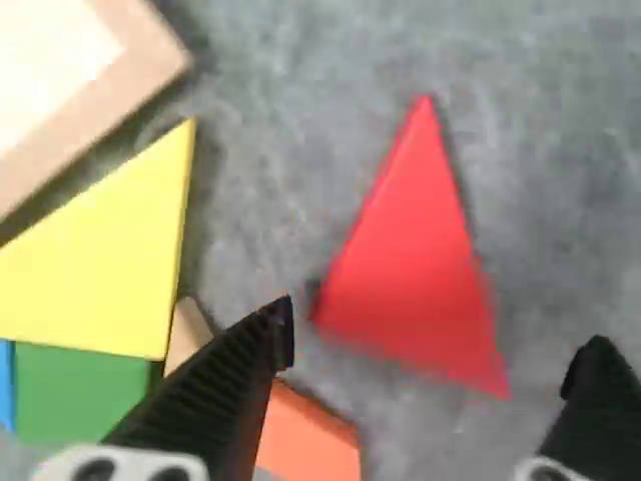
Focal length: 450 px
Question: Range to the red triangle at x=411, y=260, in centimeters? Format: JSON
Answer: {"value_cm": 12.2}

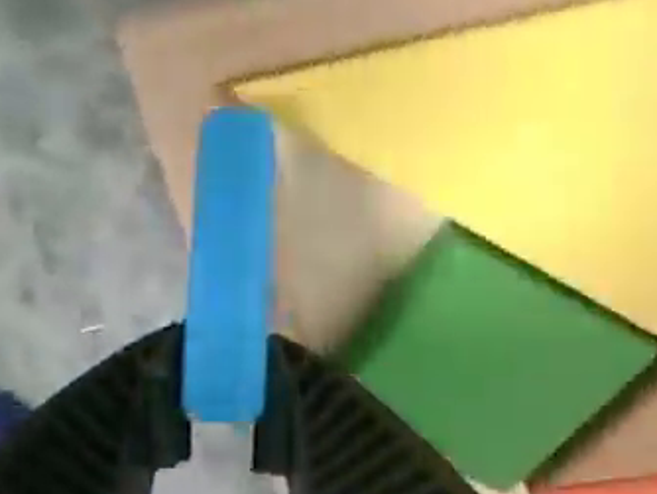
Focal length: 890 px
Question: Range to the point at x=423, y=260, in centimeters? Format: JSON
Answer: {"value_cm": 12.9}

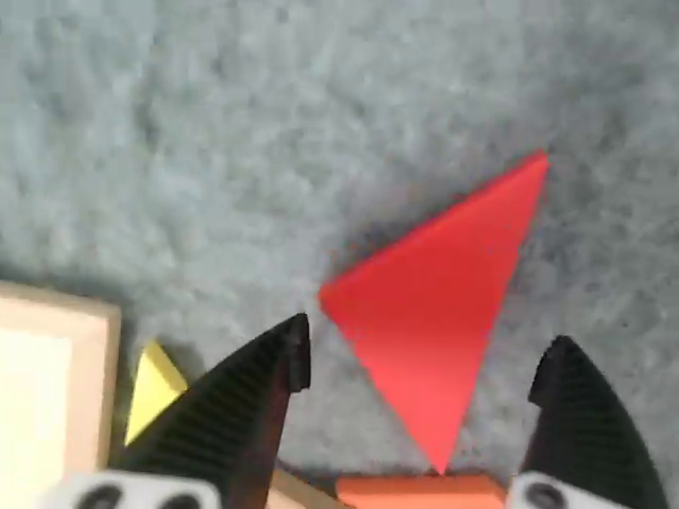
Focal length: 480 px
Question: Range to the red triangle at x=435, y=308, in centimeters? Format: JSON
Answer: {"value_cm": 12.9}

